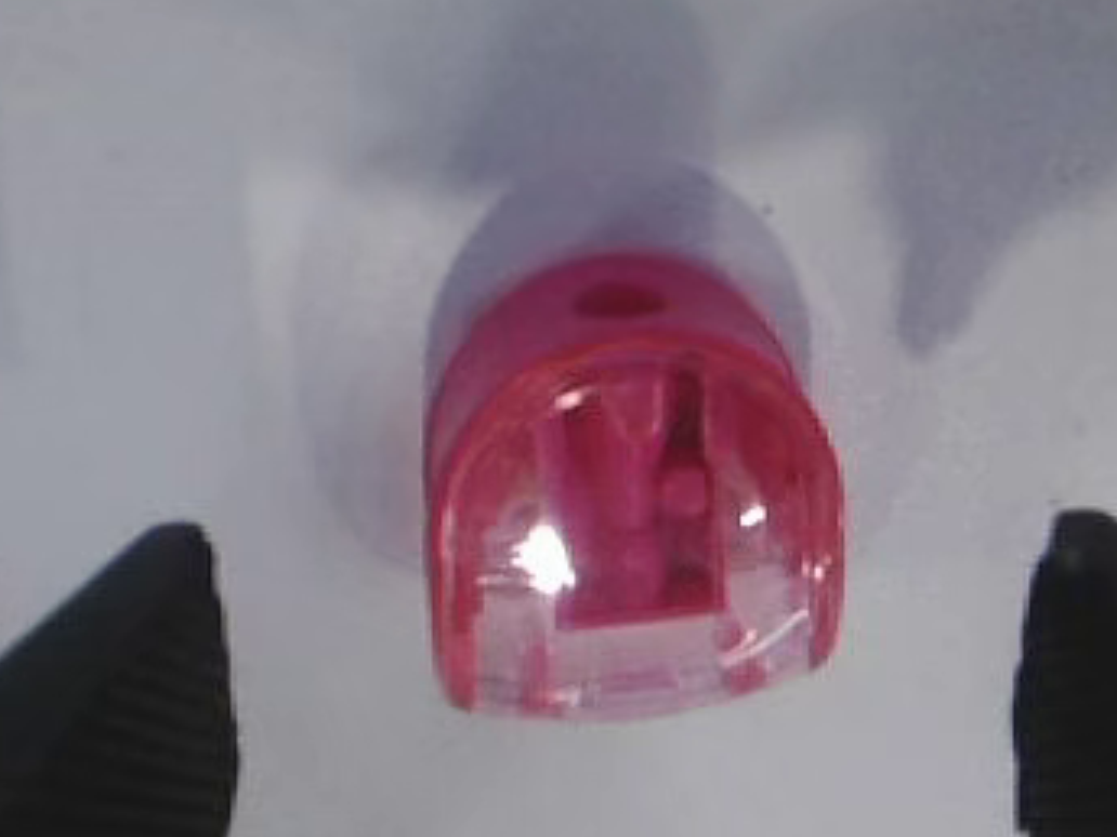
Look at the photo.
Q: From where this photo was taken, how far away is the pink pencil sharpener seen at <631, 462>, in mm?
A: It's about 135 millimeters away.
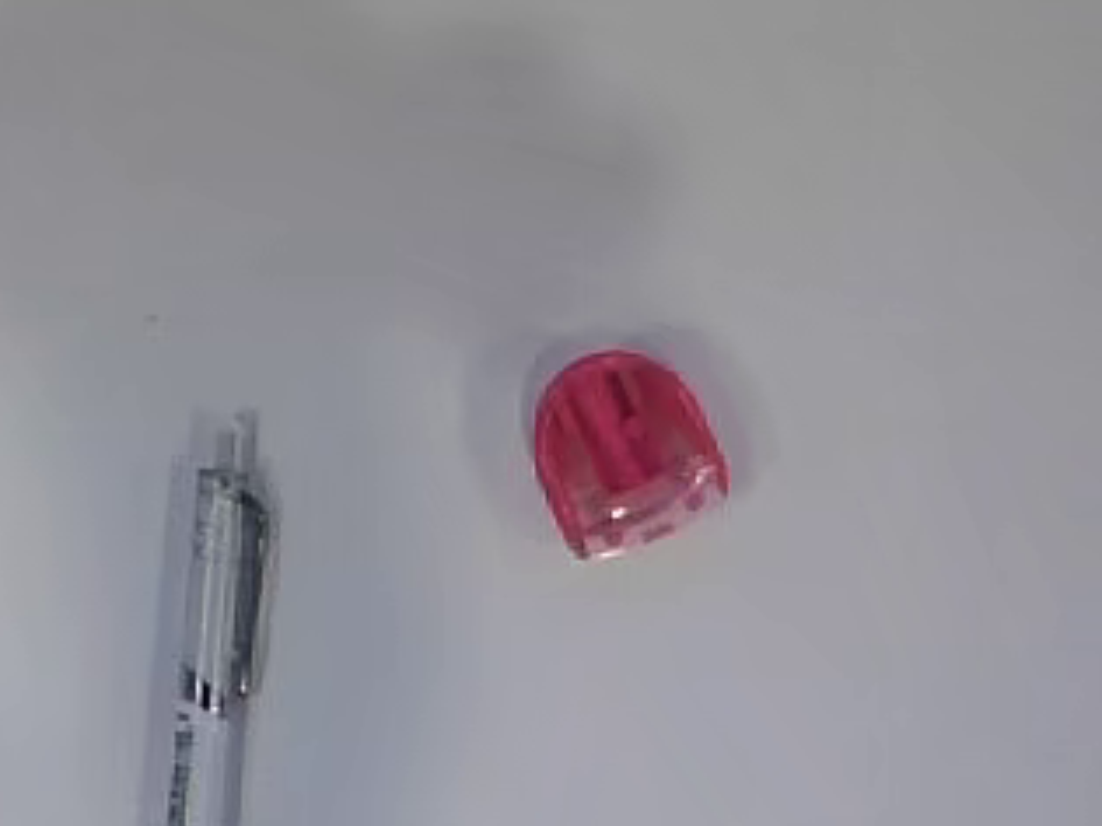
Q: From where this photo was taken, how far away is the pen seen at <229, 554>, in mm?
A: It's about 370 millimeters away.
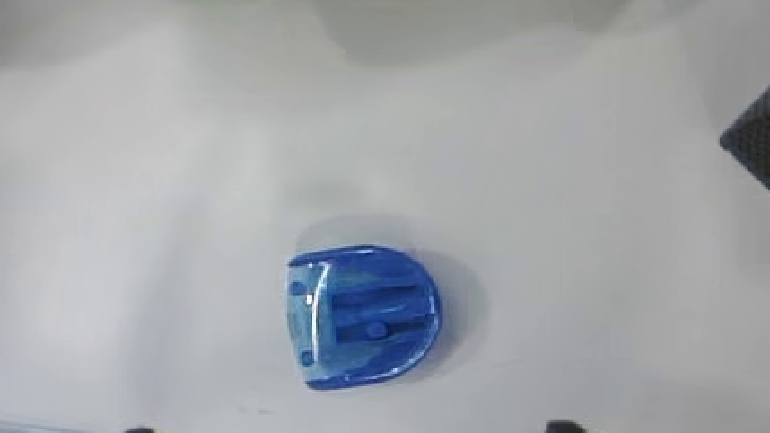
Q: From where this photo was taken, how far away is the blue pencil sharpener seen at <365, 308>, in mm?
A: It's about 229 millimeters away.
